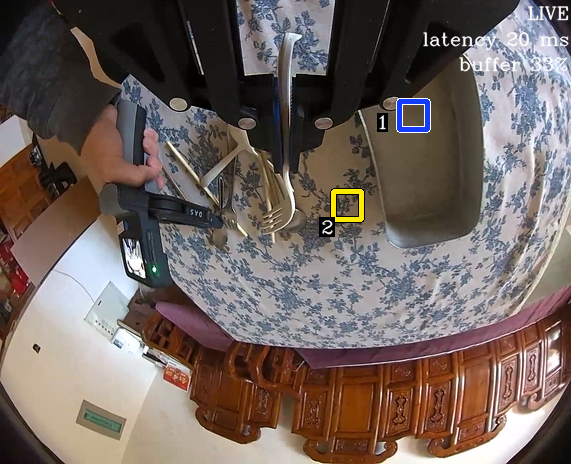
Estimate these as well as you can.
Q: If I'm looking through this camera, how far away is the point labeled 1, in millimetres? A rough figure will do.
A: about 189 millimetres
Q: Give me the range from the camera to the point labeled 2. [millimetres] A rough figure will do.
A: about 280 millimetres
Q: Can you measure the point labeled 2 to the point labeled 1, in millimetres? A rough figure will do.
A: about 143 millimetres
